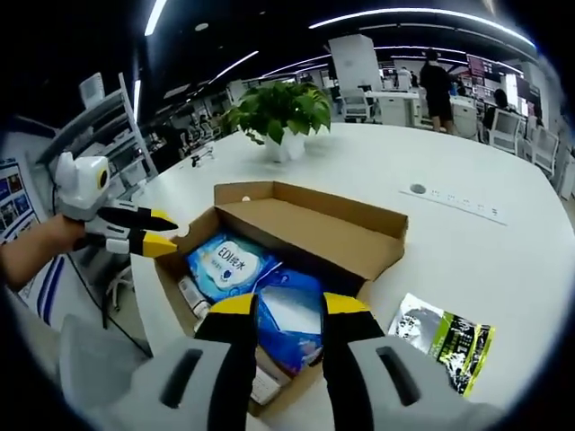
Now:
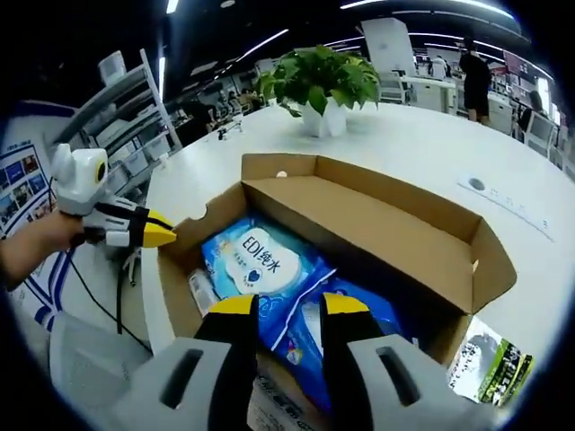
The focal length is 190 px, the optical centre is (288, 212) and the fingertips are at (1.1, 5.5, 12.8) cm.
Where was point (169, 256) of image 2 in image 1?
[162, 267]
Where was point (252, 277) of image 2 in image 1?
[226, 275]
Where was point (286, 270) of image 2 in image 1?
[249, 267]
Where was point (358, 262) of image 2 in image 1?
[301, 258]
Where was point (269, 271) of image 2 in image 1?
[237, 269]
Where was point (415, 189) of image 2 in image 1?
[352, 202]
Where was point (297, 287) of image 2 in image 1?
[256, 277]
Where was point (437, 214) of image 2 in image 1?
[369, 219]
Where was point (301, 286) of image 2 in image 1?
[258, 275]
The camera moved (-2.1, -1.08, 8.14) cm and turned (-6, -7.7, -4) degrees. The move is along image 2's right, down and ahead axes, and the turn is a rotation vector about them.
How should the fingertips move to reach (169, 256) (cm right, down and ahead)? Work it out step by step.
Same point in image 1: (162, 267)
Lens distortion: too large to triangulate
Estimated depth ≈ 21.5 cm
Right of the camera ≈ -16.0 cm
Down from the camera ≈ 6.0 cm
From the fingertips = (right, down, depth) − fingertips = (-16.0, 6.0, 21.5) − (1.1, 5.5, 12.8) = (-17.1, 0.5, 8.7) cm
Would closing now pinch that exact spot? no
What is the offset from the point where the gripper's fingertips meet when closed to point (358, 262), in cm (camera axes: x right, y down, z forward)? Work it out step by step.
Same point in image 1: (301, 258)
Lens distortion: too large to triangulate
Estimated depth ≈ 13.6 cm
Right of the camera ≈ 5.4 cm
Down from the camera ≈ 3.9 cm
From the fingertips = (right, down, depth) − fingertips = (5.4, 3.9, 13.6) − (1.1, 5.5, 12.8) = (4.3, -1.6, 0.8) cm
Would closing now pinch that exact spot? maybe
